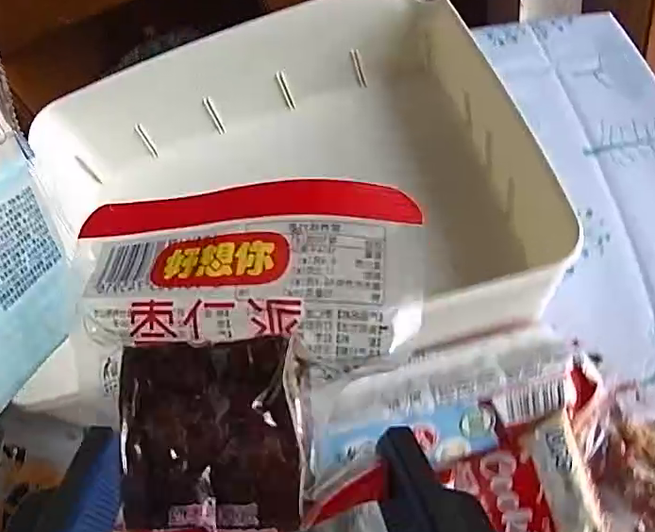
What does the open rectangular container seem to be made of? It seems to be made of plastic.
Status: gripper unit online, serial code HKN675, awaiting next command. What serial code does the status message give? The serial code is HKN675.
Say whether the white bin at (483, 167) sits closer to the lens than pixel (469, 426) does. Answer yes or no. no
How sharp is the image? The image is a little soft, and the small print on the packaging is hard to read.
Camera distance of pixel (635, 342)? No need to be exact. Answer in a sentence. The estimated depth of pixel (635, 342) from the camera is 308 mm.
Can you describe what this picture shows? A gripper is holding a clear packet with a dark brown block inside, in front of an empty white bin, with other snack packages nearby.
